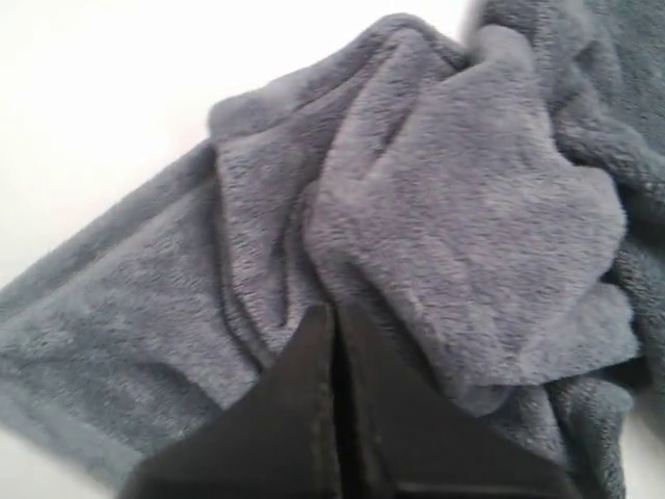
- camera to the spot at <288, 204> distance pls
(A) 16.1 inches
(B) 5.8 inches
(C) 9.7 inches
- C
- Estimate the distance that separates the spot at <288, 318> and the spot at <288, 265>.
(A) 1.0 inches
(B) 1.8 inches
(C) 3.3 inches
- A
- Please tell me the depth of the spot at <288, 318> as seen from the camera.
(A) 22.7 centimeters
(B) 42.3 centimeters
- A
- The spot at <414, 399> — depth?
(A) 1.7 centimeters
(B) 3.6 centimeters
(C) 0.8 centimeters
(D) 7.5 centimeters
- D
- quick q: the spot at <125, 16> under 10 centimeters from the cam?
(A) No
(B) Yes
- A
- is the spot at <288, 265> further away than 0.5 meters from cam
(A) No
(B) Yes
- A
